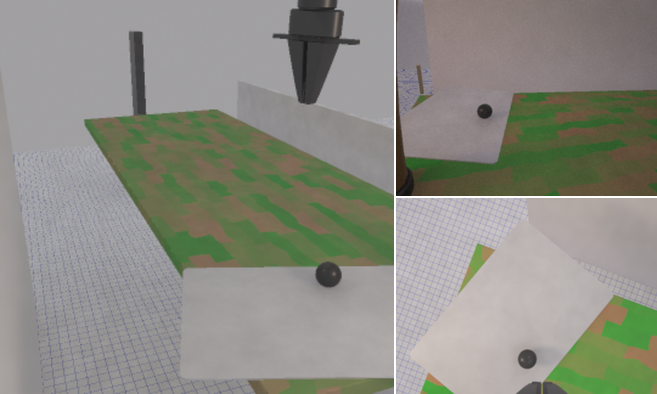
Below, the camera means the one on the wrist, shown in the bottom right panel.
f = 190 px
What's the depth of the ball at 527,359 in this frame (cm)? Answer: Estimated at 41.0 cm.
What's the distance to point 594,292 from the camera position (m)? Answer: Somewhere near 0.448 m.
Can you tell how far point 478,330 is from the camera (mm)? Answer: 461 mm or so.
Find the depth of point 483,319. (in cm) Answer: Estimated at 46.1 cm.
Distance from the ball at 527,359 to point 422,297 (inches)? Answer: approx 49.1 in
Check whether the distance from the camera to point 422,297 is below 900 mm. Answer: Nope.
